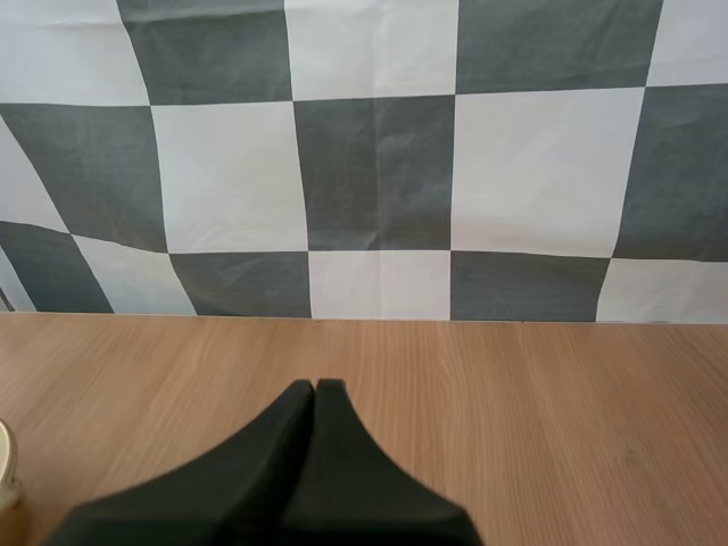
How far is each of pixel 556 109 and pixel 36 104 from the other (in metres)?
0.511

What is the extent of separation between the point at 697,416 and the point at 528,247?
20.3 cm

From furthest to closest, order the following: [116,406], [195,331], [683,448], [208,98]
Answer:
[195,331], [208,98], [116,406], [683,448]

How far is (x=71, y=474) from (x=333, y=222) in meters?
0.318

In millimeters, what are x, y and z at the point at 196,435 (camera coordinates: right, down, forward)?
(-142, 131, 364)

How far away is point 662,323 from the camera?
1.518 feet

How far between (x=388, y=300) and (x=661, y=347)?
0.917 feet

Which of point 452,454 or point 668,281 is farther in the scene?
point 668,281

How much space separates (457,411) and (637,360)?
0.191 meters

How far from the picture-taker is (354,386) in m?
0.401

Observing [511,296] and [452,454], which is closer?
[452,454]

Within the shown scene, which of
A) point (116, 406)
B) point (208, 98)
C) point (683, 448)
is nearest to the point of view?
point (683, 448)

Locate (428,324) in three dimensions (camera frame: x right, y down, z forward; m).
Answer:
(0.067, 0.052, 0.483)

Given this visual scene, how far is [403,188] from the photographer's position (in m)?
0.443

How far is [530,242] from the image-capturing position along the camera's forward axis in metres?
0.443

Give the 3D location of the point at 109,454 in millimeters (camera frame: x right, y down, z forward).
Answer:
(-209, 144, 355)

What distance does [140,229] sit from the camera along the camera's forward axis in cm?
49.9

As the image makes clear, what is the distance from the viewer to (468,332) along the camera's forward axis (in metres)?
0.469

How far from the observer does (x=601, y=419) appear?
0.367 metres

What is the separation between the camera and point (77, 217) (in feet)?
1.690

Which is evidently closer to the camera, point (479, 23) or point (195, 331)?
point (479, 23)

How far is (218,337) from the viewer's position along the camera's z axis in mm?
468

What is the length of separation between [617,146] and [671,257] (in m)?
0.127
